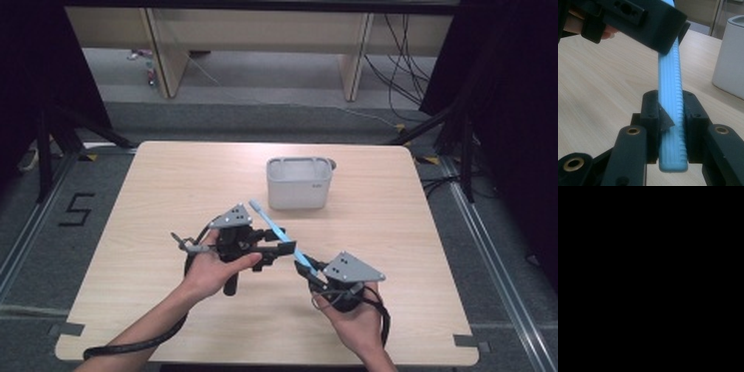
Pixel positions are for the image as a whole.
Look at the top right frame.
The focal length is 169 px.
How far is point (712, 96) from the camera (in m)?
0.284
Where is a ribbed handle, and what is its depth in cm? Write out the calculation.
Position in the image: (673, 116)
Edges: (660, 105), (683, 104)
Size in pixels = √((683 - 660)² + (105 - 104)²) = 23 px
Real size ≈ 1.1 cm
Depth = focal length · real size / size in pixels = 169 · 1.1 / 23 = 8.1 cm
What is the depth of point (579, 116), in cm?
23.6
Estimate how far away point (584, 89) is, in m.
0.284
